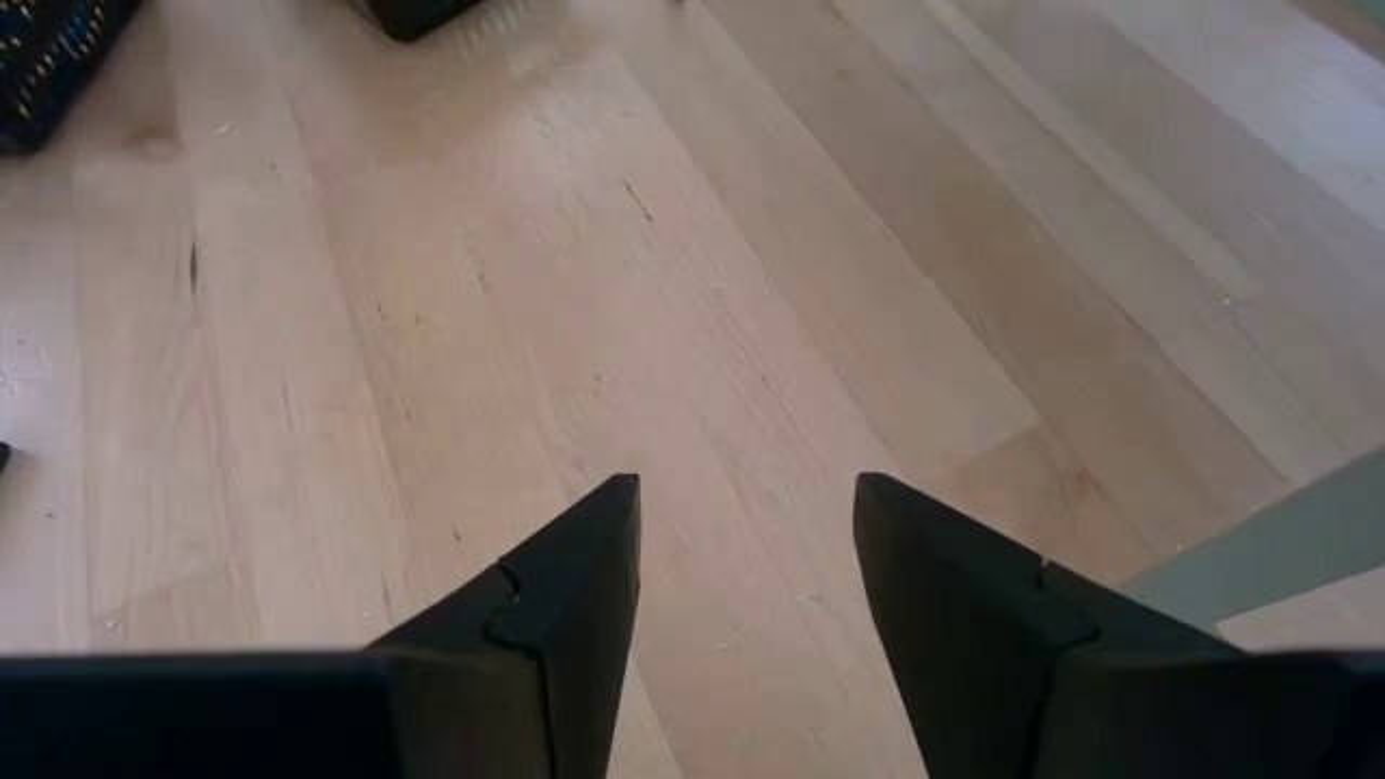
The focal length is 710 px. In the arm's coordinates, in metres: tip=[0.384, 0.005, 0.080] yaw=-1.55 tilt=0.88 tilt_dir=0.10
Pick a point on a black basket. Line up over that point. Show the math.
Black basket: at (55, 74)
Where the gripper would land: (765, 624)
Offset right in the image: about -0.300 m
Offset up in the image: about 0.234 m
Image right, in the arm's axes = (cos(yaw), sin(yaw)) = (cos(-1.55), sin(-1.55)) = (0.021, -1.000)
Image up, in the arm's axes = (-sin(yaw), cos(yaw)) = (1.000, 0.021)
Move = offset right * image right + offset up * image up = -0.300 * (0.021, -1.000) + 0.234 * (1.000, 0.021) = (0.228, 0.305) m
Goal = tip + move = (0.384, 0.005) + (0.228, 0.305) = (0.612, 0.310) m
Length of the move = sqrt(0.228^2 + 0.305^2) = 0.381 m
Lined up before the move (within 0.02 m)? 0.381 >= 0.02, so no
